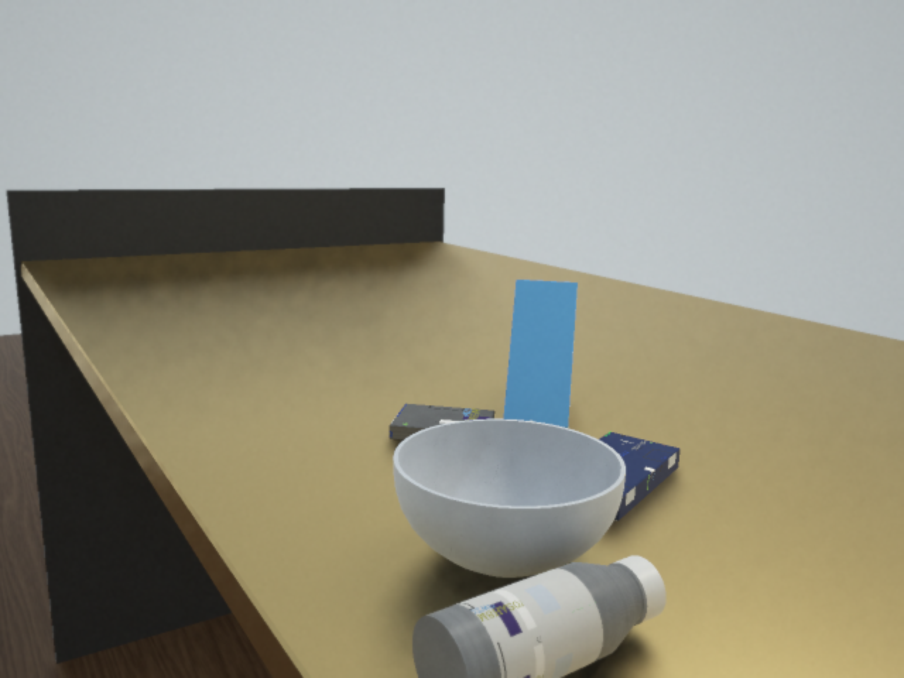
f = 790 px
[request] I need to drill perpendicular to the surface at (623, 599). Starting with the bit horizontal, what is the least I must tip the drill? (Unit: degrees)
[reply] ~32 degrees
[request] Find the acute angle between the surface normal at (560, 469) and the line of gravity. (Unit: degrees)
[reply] ~68 degrees
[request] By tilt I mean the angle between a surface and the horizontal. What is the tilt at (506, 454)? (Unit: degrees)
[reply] ~74 degrees
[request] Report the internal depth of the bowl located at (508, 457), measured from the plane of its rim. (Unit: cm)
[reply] ~5.7 cm
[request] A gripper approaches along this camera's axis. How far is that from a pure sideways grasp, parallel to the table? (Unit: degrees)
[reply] ~14 degrees
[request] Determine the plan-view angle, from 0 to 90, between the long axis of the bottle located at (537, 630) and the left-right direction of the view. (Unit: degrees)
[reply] ~34 degrees
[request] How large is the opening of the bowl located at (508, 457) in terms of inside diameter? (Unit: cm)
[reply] ~12.4 cm
